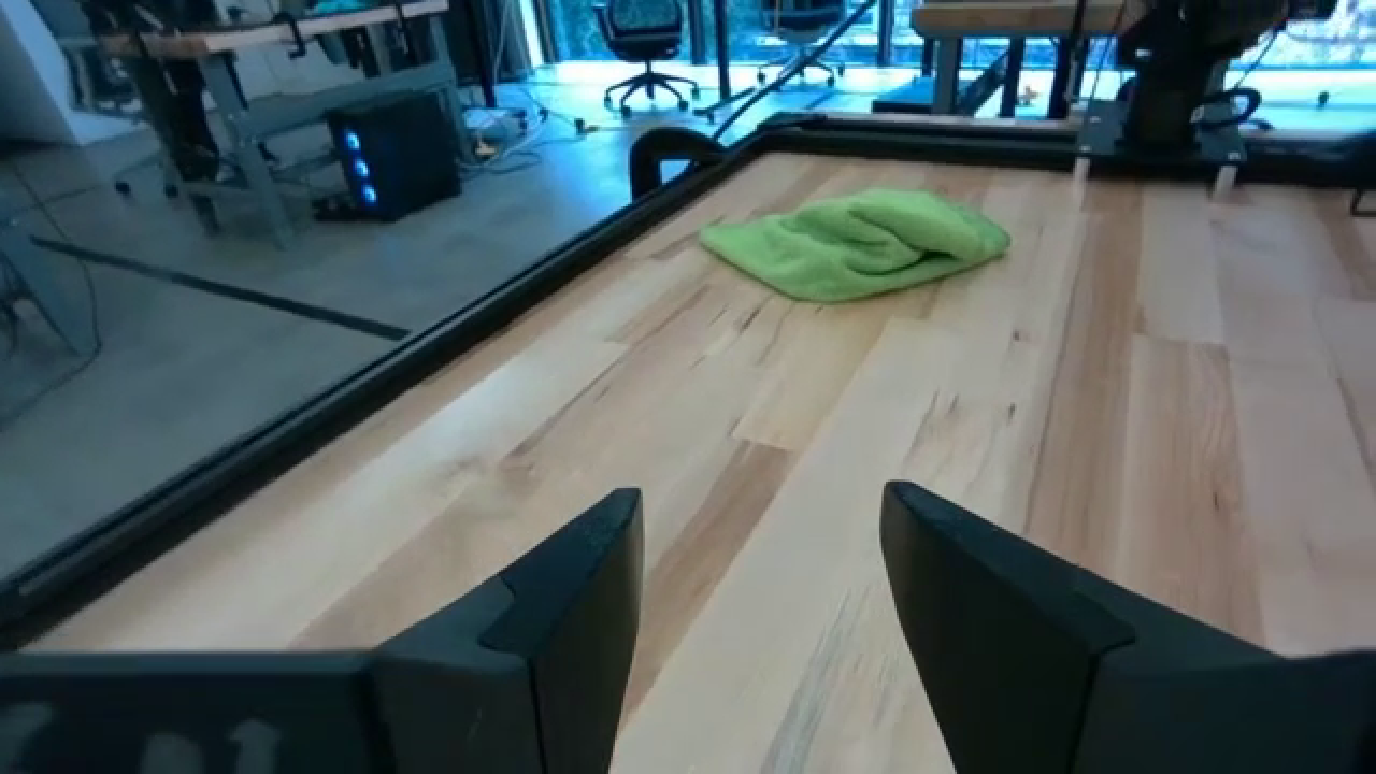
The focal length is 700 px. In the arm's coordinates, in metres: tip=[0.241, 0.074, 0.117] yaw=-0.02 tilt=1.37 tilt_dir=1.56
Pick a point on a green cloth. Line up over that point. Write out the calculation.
Green cloth: pixel (871, 244)
Going straight down, the gripper lands: below the image
Offset right in the image ≈ 0.098 m
Offset up in the image ≈ 0.345 m
Image right, in the arm's axes = (cos(yaw), sin(yaw)) = (cos(-0.02), sin(-0.02)) = (1.000, -0.020)
Image up, in the arm's axes = (-sin(yaw), cos(yaw)) = (0.020, 1.000)
Move = offset right * image right + offset up * image up = 0.098 * (1.000, -0.020) + 0.345 * (0.020, 1.000) = (0.105, 0.343) m
Goal = tip + move = (0.241, 0.074) + (0.105, 0.343) = (0.346, 0.417) m
Distance to move = sqrt(0.105^2 + 0.343^2) = 0.359 m
Already lined up (within 0.02 m)? 0.359 >= 0.02, so no
